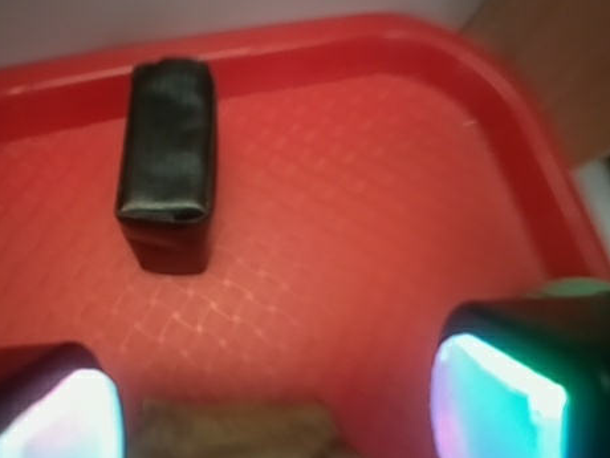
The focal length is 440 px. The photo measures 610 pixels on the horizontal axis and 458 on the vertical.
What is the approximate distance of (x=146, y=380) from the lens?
0.404ft

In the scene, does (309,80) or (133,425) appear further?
(309,80)

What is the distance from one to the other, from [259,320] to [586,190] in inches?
5.62

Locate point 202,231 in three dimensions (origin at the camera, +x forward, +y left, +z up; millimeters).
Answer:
(108, 25, -1)

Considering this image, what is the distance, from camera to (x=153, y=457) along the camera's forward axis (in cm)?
10.8

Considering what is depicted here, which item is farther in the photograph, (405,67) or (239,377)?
(405,67)

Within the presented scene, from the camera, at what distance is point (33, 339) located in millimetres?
120

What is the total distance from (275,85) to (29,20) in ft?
0.27

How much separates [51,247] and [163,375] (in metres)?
0.05

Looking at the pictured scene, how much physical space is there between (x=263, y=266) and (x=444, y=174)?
76mm

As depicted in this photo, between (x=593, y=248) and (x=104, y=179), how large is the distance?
0.545 ft

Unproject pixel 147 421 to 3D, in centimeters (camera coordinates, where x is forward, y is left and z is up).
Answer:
(11.2, 4.1, -5.1)

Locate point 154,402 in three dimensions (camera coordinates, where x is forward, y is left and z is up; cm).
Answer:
(11.8, 4.1, -4.8)

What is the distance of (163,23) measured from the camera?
0.460 feet

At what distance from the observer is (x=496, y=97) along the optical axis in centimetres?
16.4

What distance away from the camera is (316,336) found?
0.14 metres

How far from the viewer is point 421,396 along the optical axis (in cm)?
13.7

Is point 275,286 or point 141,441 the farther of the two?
point 275,286

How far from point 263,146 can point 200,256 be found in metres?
0.05

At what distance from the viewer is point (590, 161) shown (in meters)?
0.15

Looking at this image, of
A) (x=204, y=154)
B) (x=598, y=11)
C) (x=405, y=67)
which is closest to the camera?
(x=204, y=154)

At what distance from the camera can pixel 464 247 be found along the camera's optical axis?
6.14 inches

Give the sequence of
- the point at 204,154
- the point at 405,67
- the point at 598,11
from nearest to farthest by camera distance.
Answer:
the point at 204,154, the point at 598,11, the point at 405,67
